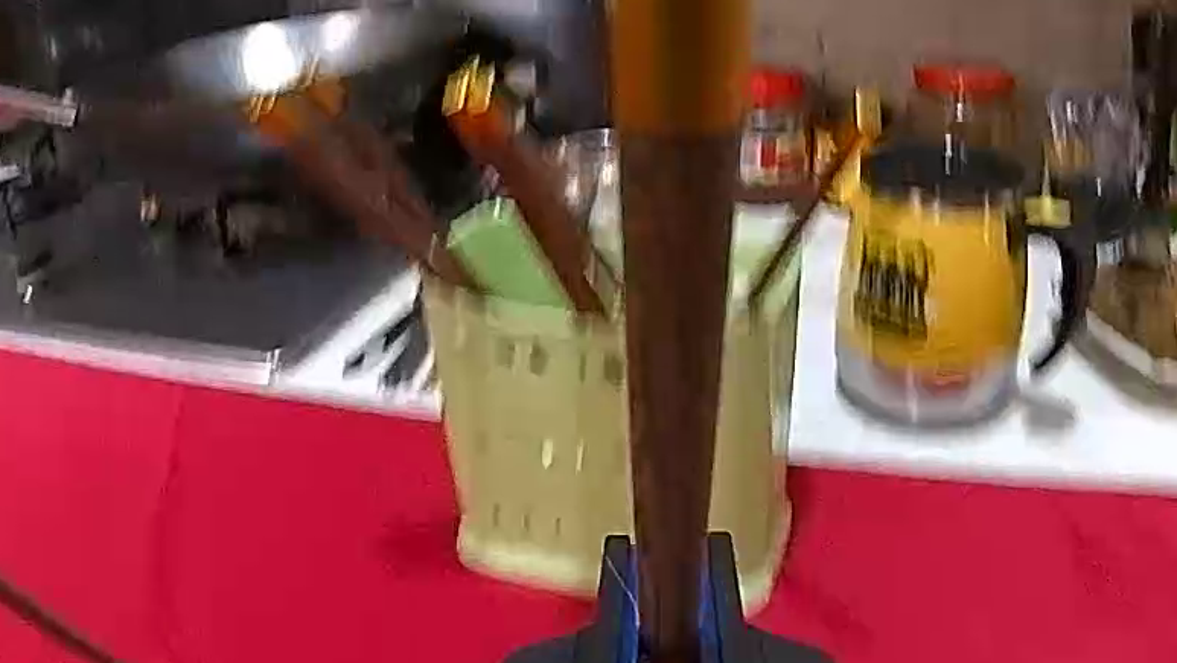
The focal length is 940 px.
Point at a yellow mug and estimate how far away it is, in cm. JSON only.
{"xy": [934, 252], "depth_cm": 43.8}
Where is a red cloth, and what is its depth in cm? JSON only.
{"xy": [248, 547], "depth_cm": 40.0}
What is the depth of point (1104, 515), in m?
0.41
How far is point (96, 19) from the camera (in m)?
0.93
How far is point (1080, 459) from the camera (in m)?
0.46
